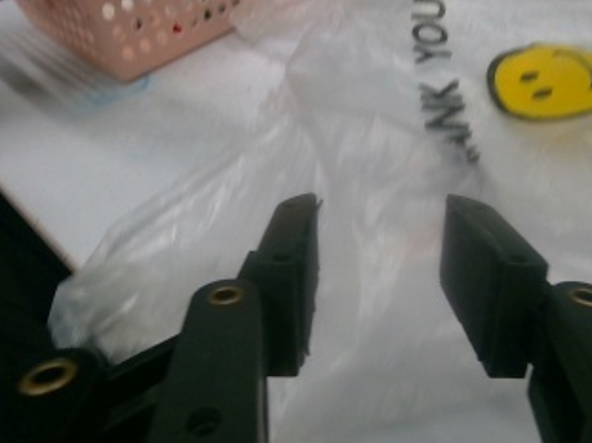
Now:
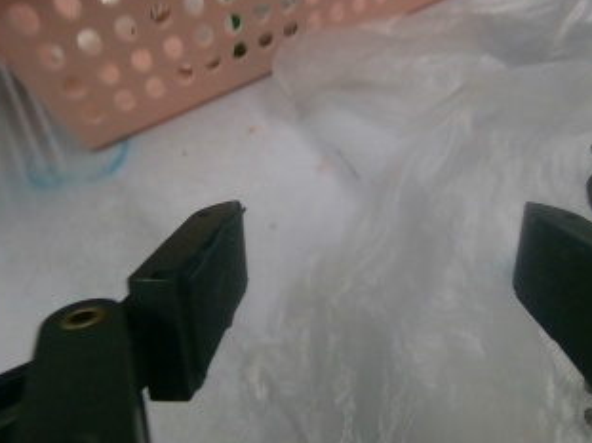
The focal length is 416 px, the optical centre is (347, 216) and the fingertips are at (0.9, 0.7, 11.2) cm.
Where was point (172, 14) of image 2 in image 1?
out of view
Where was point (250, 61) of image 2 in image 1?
[214, 23]
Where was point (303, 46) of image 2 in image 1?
[245, 11]
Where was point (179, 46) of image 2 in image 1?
[174, 10]
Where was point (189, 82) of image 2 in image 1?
[180, 36]
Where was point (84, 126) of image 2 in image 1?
[124, 62]
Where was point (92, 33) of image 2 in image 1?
out of view
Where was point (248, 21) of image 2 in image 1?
out of view
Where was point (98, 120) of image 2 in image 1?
[130, 58]
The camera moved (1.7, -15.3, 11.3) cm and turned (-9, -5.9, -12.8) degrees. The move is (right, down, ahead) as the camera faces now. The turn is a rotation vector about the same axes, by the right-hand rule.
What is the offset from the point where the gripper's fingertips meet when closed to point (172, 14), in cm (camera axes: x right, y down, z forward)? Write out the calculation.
Same point in image 1: out of view, so can't triangulate
Depth by eye: about 17.2 cm
Right of the camera: about -7.3 cm
Down from the camera: about -8.5 cm
Offset = (right, down, depth) - fingertips = (-7.3, -8.5, 17.2) - (0.9, 0.7, 11.2) = (-8.2, -9.2, 6.0) cm
If I closed now, would that point be between the fingertips? no
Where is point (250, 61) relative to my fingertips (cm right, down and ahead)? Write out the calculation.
Same point in image 1: (214, 23)
Lens distortion: small
Corrected for the turn = (214, 23) rotated by (9, 5.9, 12.8) degrees = (306, -80)
Disparity in y = -80 - 61 = -141 px
Pixels from centre = -80 - 216 = -296 px
Depth = (focal length * move down - pixels from centre * move ahead) / disparity = (416 * (-15.3) - (-296) * 11.3) / (-141) = (-6364.8 - (-3344.8)) / (-141) = -3020 / (-141) = 21.4 cm
Right of the camera = (x - centre x) * depth / focal length = (250 - 347) * 21.4 / 416 = -5.0 cm
Down from the camera = (y - centre y) * depth / focal length = (61 - 216) * 21.4 / 416 = -8.0 cm
Offset = (right, down, depth) - fingertips = (-5.0, -8.0, 21.4) - (0.9, 0.7, 11.2) = (-5.9, -8.7, 10.2) cm
If I closed now, would that point be between the fingertips? no
